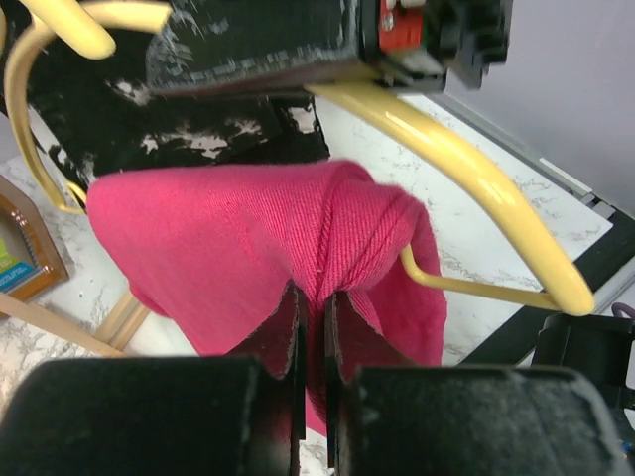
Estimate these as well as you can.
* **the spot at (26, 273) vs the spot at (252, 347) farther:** the spot at (26, 273)
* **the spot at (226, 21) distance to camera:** 10.0 centimeters
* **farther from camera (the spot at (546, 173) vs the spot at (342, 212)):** the spot at (546, 173)
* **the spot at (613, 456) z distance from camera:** 3.1 centimeters
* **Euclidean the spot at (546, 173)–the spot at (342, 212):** 51.5 centimeters
